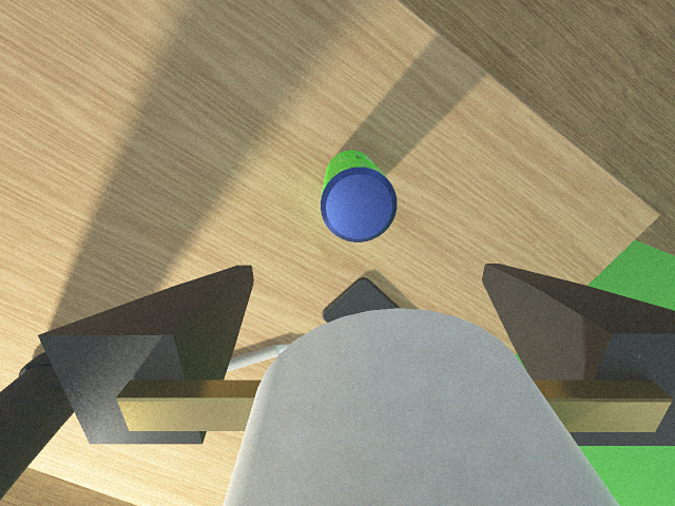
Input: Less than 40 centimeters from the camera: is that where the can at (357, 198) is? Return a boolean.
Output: True
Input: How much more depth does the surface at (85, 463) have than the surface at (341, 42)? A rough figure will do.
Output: 21 centimeters
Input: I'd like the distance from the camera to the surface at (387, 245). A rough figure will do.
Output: 38 centimeters
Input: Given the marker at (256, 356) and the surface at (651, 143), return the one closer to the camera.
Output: The marker at (256, 356)
